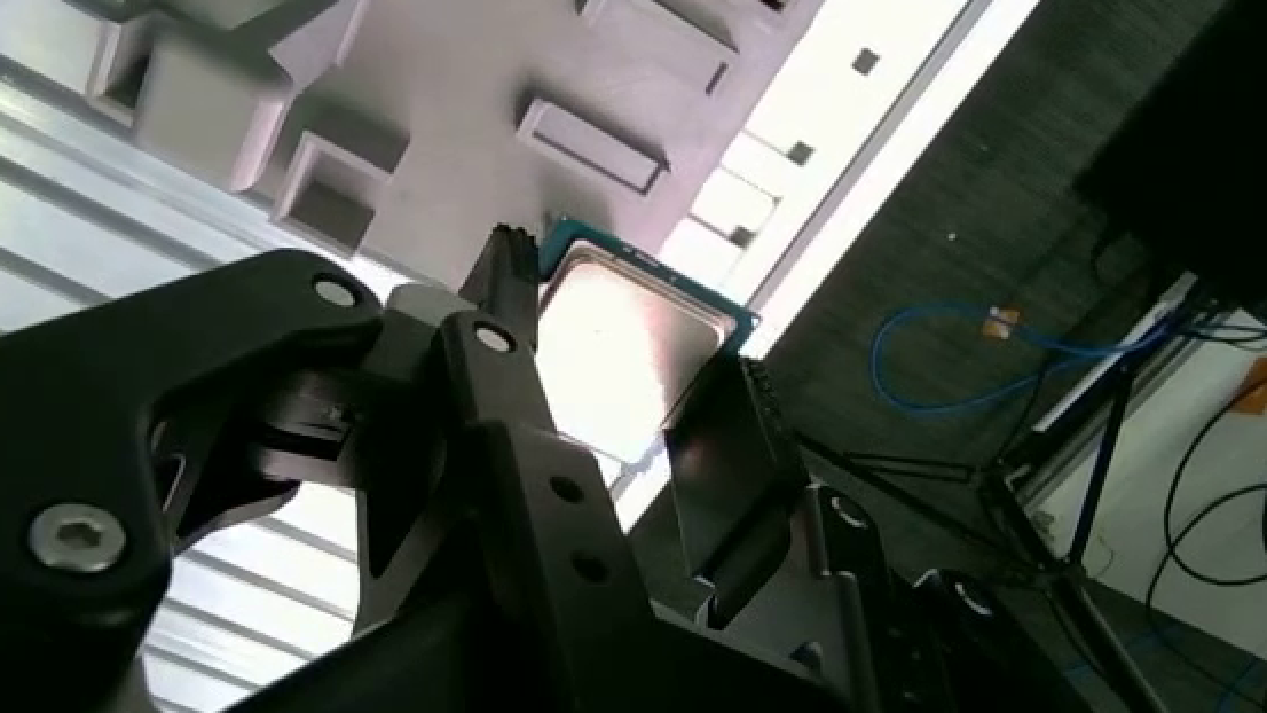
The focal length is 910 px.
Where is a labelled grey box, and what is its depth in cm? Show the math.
Location: (660, 37)
Opposite edges: (640, 59), (670, 10)
Size in pixels = sqrt((670 - 640)^2 + (59 - 10)^2) = 57 px
Physical size: about 1.9 cm
Depth = focal length * physical size / size in pixels = 910 * 1.9 / 57 = 30.3 cm
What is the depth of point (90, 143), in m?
0.356
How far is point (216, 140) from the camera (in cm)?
20.7
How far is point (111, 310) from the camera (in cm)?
8.7
